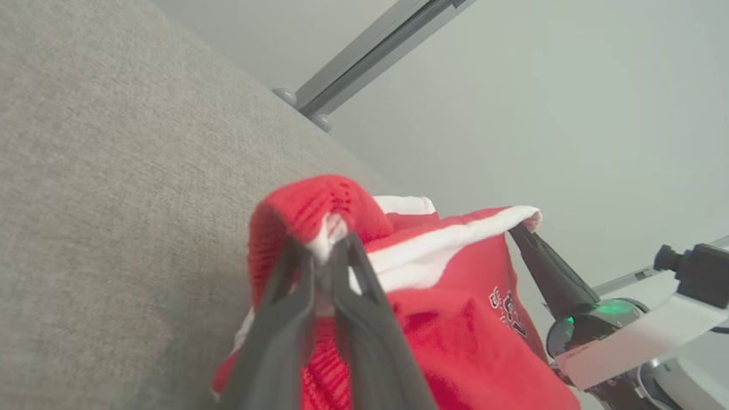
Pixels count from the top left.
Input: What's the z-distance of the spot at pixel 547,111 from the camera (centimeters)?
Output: around 68.4 centimeters
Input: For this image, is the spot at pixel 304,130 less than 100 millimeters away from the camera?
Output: no
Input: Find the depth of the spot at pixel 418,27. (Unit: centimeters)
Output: around 54.6 centimeters
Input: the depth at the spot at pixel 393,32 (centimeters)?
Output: around 54.7 centimeters
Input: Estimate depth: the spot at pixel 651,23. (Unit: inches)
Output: around 23.2 inches
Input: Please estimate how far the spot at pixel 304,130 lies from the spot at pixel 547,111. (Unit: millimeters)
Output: around 531 millimeters
